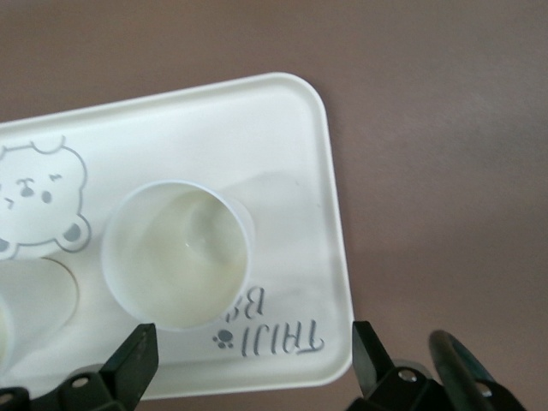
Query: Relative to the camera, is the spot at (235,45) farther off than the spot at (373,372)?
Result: Yes
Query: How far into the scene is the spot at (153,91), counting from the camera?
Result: Roughly 24.3 cm
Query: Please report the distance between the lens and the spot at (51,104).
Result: Roughly 25.0 cm
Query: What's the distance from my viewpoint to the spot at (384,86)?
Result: Roughly 22.8 cm
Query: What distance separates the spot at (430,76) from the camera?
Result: Roughly 22.4 cm
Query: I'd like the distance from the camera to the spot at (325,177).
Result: Roughly 23.1 cm
